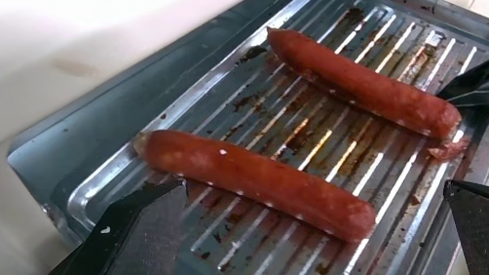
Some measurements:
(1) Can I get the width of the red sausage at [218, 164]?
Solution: 1.9 cm
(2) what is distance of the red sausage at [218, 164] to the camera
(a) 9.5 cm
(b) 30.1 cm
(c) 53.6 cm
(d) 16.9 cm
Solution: (d)
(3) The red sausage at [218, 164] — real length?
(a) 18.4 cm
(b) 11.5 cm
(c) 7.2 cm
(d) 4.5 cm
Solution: (b)
